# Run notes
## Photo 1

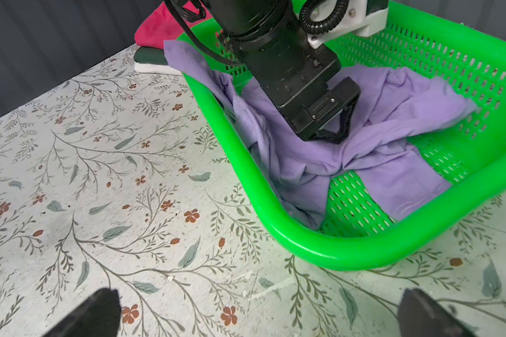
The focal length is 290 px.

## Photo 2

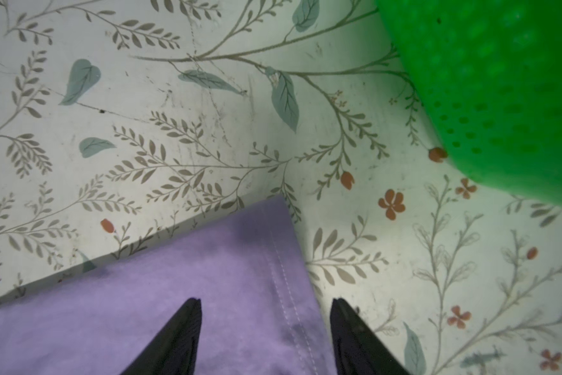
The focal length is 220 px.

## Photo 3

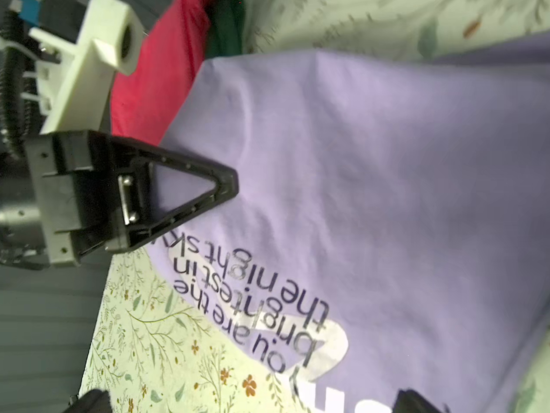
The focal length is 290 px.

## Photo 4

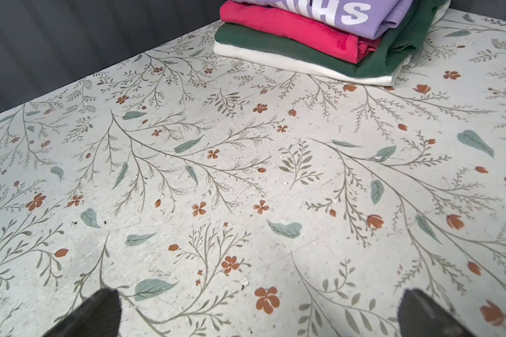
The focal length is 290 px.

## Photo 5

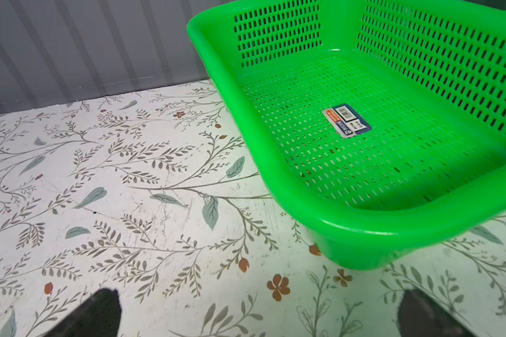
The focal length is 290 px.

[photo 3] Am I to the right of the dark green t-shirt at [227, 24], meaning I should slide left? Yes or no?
yes
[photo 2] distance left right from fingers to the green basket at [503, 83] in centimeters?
About 8.4cm to the right.
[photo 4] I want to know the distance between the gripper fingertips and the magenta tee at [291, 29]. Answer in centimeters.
Approximately 30.3cm.
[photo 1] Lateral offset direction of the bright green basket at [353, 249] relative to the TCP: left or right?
That's right.
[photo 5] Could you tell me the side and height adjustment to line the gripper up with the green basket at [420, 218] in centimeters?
Shift 7.0cm to the right and 0.4cm up.
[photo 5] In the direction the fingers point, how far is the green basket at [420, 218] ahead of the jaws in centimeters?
About 3.3cm along the axis.
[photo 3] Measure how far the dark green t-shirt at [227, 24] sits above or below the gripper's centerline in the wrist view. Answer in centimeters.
Estimate: 13.7cm up.
